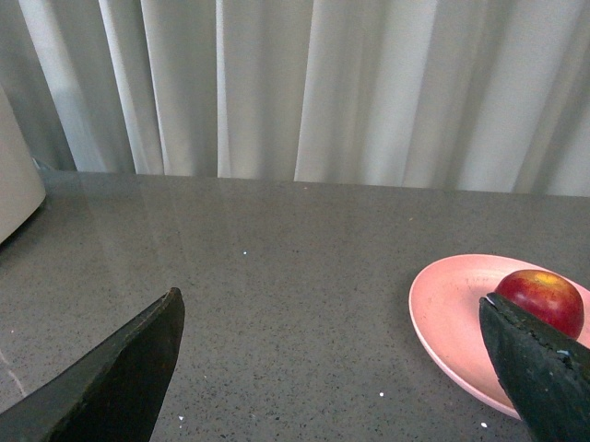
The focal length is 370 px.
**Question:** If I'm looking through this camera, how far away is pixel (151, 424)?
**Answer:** Close to 85 mm.

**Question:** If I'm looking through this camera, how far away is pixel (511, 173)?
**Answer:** Close to 678 mm.

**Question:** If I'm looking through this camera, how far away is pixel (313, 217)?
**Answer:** Close to 618 mm.

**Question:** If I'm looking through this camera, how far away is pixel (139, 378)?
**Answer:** Close to 78 mm.

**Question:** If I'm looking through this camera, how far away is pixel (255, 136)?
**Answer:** Close to 685 mm.

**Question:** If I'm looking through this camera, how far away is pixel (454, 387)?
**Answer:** Close to 347 mm.

